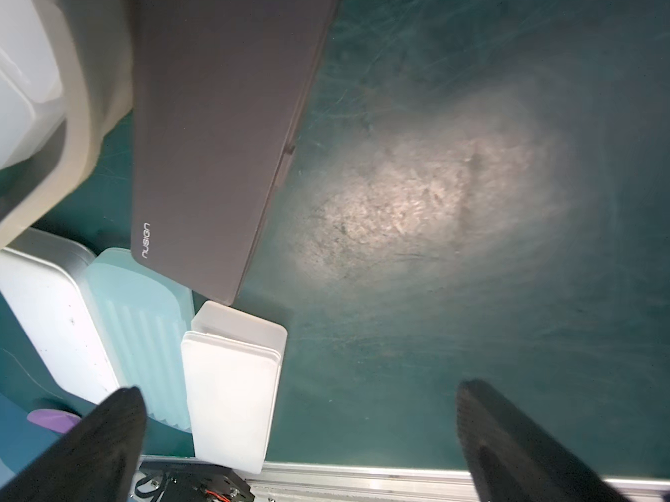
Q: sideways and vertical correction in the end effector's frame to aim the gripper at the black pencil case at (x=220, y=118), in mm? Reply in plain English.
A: It's 31 millimetres to the left and 63 millimetres up in the gripper's frame.
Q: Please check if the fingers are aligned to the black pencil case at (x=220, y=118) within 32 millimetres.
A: no
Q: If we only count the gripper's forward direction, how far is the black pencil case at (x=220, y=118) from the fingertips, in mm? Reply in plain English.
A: About 77 millimetres.
